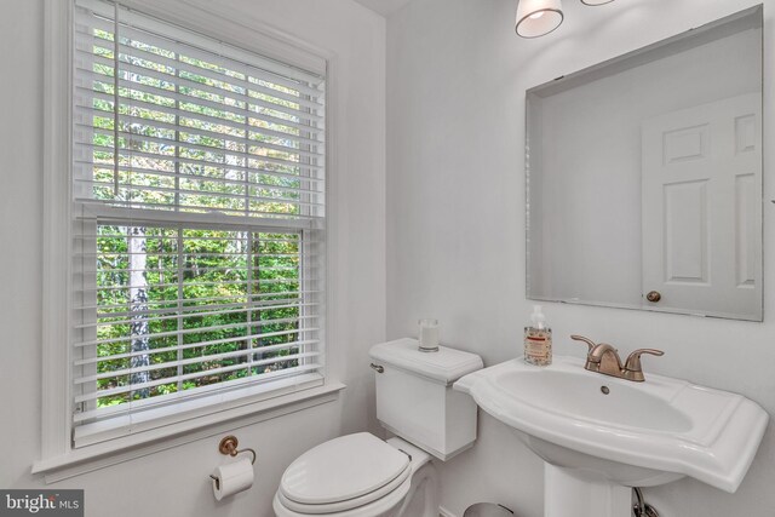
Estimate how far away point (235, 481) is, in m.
1.285
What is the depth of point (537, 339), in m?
1.142
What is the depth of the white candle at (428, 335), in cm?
151.0
